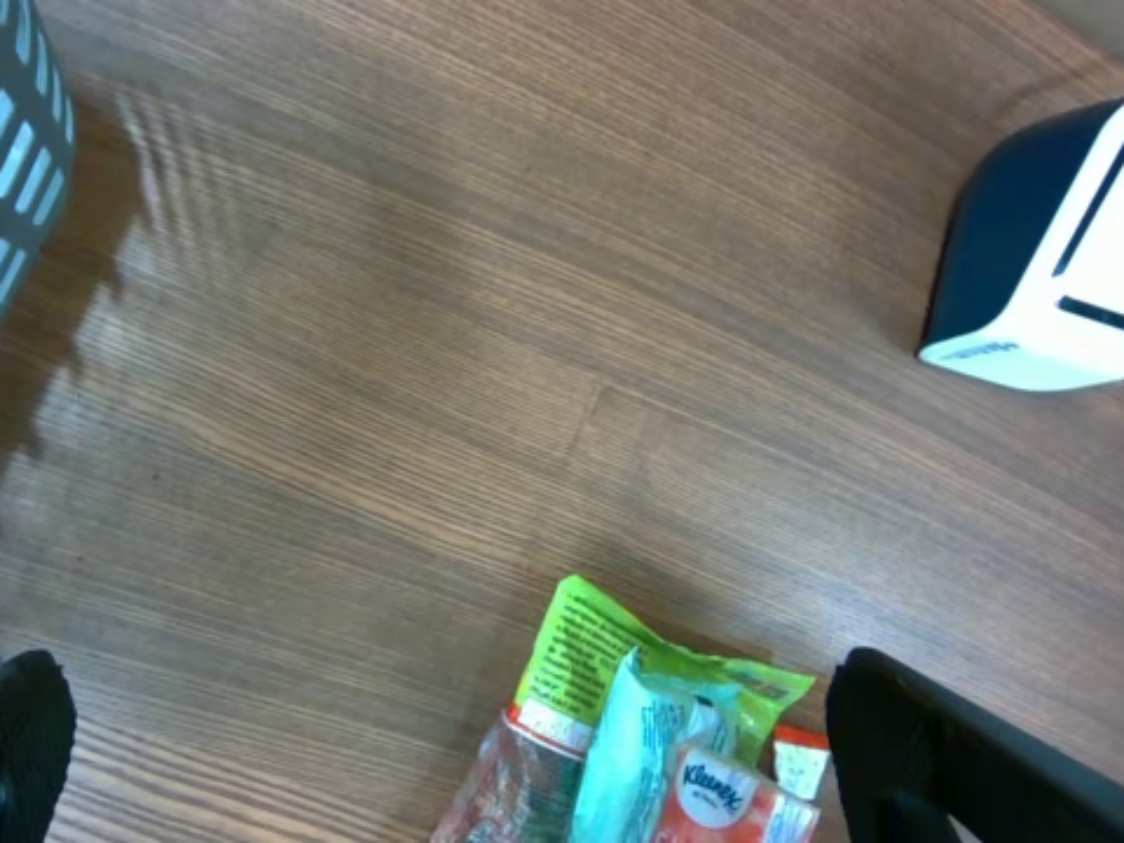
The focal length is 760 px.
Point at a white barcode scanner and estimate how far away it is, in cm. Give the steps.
Location: (1068, 282)
Opposite edges: (1060, 118), (1060, 389)
Span in pixels = 389 - 118 = 271 px
Physical span ≈ 12.6 cm
Distance from the camera = focal length × physical span / span in pixels = 760 × 12.6 / 271 = 35.3 cm
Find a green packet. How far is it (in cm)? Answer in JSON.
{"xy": [588, 635], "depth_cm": 33.6}
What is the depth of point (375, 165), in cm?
33.5
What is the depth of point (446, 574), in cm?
34.6
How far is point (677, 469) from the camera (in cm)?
36.7
